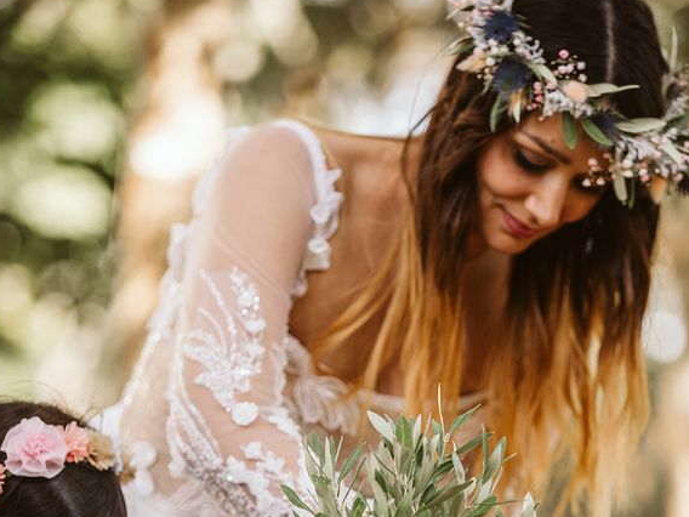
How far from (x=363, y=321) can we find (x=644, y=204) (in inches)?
26.9

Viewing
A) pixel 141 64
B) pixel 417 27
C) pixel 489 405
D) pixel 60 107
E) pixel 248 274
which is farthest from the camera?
pixel 60 107

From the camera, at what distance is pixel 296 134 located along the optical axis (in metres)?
2.45

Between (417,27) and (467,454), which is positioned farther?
(417,27)

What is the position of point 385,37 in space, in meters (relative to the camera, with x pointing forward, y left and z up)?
(7.34, -0.25, 1.34)

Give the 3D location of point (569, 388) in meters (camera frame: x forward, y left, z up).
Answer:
(2.68, -0.50, -0.29)

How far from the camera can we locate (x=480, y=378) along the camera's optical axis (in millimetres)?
2722

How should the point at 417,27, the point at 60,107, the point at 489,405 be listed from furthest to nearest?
the point at 60,107
the point at 417,27
the point at 489,405

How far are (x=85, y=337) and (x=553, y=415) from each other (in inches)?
251

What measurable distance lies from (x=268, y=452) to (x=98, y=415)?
0.63 m

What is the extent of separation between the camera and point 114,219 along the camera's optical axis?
5202mm

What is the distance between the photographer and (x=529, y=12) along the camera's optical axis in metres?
2.41

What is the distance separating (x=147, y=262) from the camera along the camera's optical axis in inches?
187

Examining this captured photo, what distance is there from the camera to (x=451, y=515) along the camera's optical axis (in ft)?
3.74

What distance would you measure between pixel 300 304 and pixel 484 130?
1.67 feet

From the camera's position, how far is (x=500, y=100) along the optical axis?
2333 millimetres

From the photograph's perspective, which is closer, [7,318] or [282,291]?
[282,291]

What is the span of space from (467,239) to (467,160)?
18cm

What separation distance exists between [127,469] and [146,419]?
24cm

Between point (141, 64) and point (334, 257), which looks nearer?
point (334, 257)

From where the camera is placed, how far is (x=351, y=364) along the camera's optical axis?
101 inches

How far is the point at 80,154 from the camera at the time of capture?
850cm

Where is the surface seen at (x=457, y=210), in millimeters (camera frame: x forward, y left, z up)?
(2439, -228, 96)
